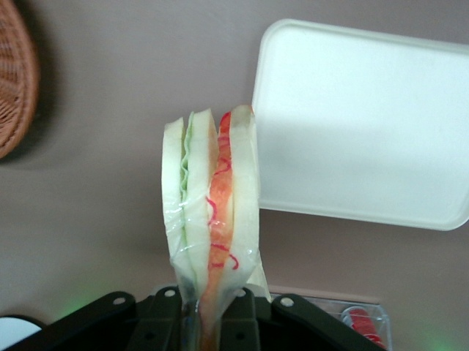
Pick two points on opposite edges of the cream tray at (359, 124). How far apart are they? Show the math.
Actual size: about 27.7 cm
Edge pixels: (353, 219), (376, 33)
Size in pixels = sqrt((376 - 353)^2 + (219 - 33)^2) = 187 px
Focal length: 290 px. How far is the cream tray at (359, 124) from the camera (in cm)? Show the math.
Depth = focal length * actual size / size in pixels = 290 * 27.7 / 187 = 43.0 cm
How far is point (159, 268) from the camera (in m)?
0.51
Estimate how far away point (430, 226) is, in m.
0.47
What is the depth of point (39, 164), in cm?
43.3
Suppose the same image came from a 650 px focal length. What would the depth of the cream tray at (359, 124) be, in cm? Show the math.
Depth = focal length * actual size / size in pixels = 650 * 27.7 / 187 = 96.3 cm
